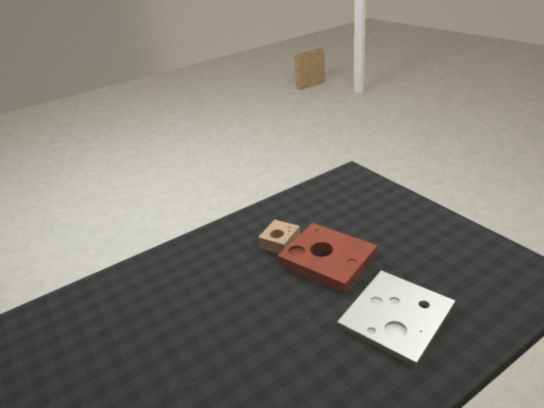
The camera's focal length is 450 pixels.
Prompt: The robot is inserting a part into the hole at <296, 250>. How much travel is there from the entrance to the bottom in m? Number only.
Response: 0.010

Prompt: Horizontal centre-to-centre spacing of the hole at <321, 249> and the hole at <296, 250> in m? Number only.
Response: 0.056

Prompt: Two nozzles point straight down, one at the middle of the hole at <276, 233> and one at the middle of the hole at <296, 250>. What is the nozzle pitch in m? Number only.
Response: 0.074

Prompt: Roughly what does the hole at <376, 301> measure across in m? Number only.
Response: 0.024

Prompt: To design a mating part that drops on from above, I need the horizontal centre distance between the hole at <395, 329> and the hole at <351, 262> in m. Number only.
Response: 0.184

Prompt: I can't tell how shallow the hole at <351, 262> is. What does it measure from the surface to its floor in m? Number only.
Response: 0.003

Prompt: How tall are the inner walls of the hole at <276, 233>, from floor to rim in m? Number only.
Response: 0.021

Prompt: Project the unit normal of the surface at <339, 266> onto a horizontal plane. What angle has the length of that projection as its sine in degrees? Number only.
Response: 0

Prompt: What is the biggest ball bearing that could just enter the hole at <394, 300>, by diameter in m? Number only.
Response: 0.020

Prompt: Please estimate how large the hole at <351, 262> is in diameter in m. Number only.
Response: 0.023

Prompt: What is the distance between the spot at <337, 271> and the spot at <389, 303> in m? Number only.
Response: 0.127

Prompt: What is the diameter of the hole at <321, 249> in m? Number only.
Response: 0.053

